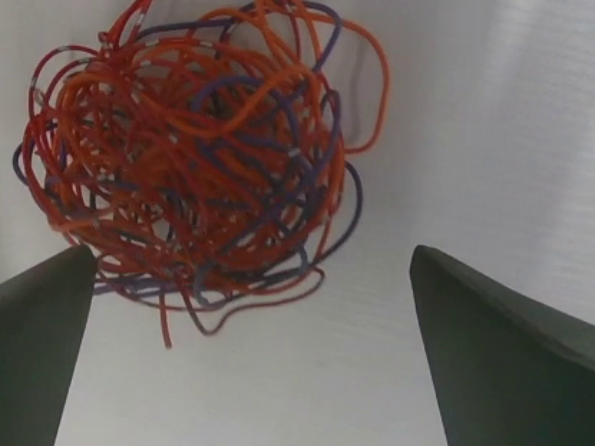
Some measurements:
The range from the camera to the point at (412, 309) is 237 mm.
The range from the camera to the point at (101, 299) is 273 mm.
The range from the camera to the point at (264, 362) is 267 mm.
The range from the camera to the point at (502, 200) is 210 mm.
